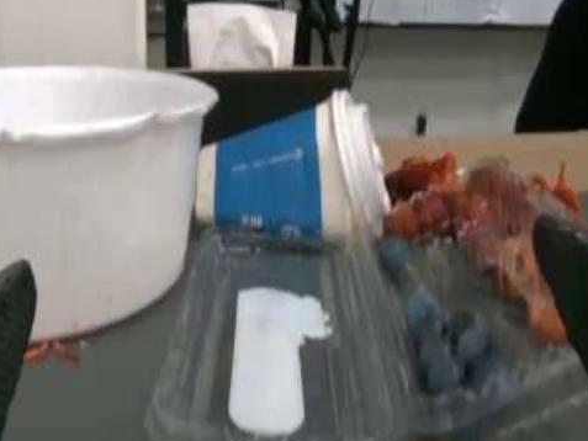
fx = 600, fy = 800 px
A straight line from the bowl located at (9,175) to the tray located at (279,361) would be 0.15 m long.
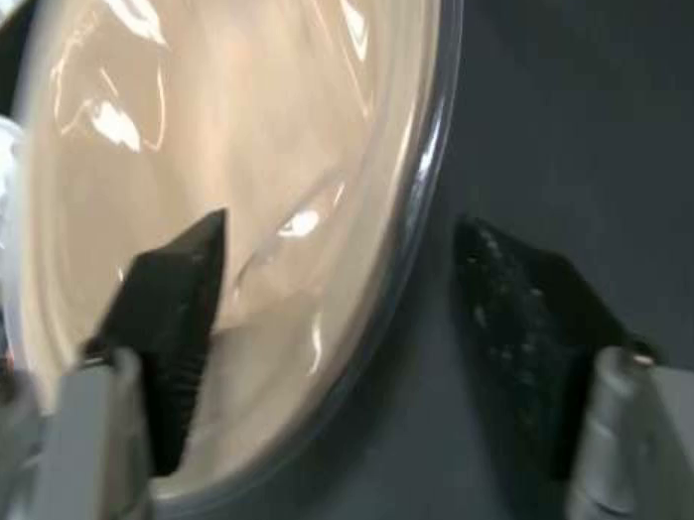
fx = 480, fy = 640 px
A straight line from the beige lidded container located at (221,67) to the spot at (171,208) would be 0.04 m long.
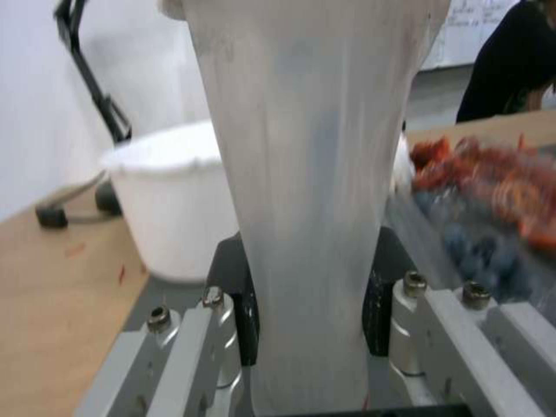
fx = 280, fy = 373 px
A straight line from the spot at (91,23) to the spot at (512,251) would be 0.74 m long.
